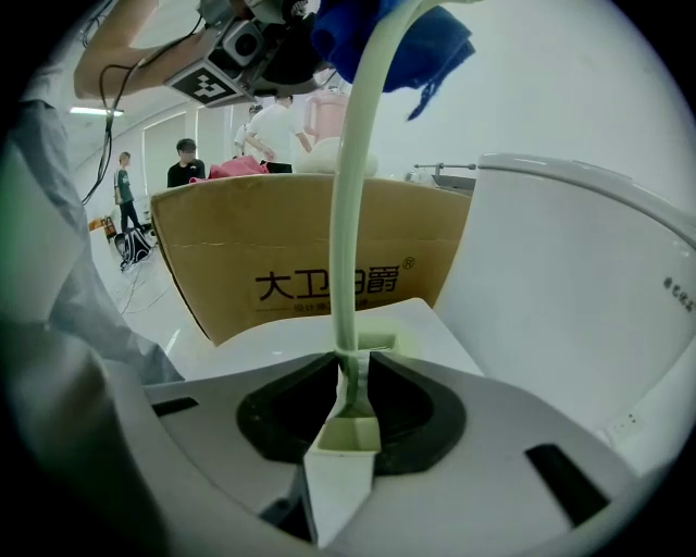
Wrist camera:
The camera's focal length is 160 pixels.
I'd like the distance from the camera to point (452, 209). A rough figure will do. approximately 341 millimetres
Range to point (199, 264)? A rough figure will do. approximately 285 millimetres
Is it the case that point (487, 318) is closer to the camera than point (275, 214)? yep
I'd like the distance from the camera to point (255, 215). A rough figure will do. approximately 269 millimetres
